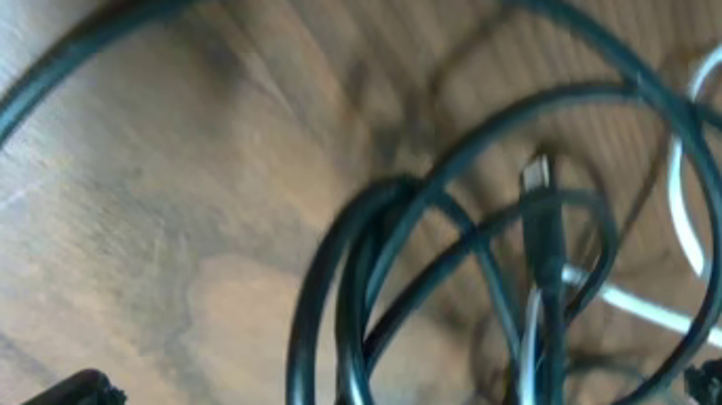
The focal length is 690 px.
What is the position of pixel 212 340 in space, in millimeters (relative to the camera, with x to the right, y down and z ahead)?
(-35, 33, 171)

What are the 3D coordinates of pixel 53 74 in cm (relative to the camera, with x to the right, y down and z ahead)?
(-5.1, -2.2, 12.0)

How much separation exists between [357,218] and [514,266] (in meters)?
0.07

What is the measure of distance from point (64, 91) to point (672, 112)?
5.79 inches

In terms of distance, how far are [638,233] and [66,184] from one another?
0.16 metres

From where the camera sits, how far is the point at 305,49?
0.13m

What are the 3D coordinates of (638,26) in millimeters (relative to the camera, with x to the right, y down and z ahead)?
(68, -43, 159)

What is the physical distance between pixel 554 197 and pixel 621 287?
0.07 metres

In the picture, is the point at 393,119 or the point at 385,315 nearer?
the point at 393,119

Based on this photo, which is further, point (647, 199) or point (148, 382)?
point (647, 199)

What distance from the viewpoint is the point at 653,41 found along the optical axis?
16.4 cm

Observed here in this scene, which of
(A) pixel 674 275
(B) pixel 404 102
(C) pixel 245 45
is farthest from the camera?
(A) pixel 674 275

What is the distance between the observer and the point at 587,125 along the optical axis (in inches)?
6.85

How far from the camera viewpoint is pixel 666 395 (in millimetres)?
289

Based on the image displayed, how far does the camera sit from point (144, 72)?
125mm

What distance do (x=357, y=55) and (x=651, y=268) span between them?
0.471 feet

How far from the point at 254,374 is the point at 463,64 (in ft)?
0.32

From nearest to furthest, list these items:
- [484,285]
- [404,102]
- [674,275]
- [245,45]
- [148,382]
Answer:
1. [245,45]
2. [404,102]
3. [148,382]
4. [484,285]
5. [674,275]

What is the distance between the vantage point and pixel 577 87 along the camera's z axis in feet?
0.54

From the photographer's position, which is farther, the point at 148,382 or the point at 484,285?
the point at 484,285

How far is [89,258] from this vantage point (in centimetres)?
14.5

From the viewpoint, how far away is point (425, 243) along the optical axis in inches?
6.98

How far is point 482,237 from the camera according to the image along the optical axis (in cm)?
17.5
